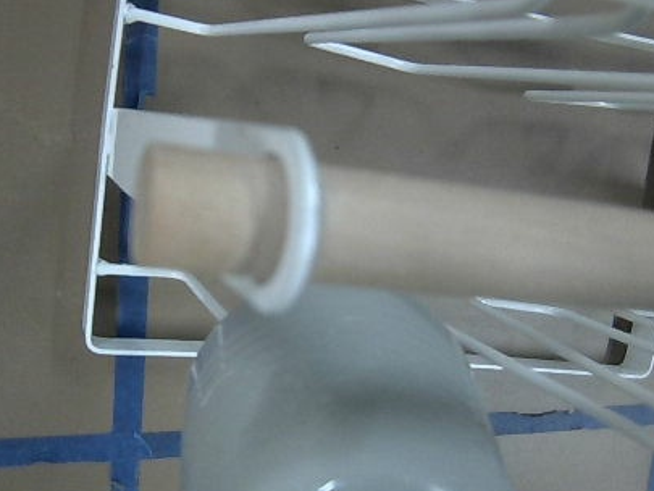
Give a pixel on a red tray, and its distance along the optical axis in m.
I don't see any red tray in this image.
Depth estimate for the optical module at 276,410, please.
This photo doesn't show any optical module.
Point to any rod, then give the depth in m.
486,244, 0.085 m
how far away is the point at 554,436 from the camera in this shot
About 0.321 m
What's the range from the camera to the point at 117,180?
About 0.226 m
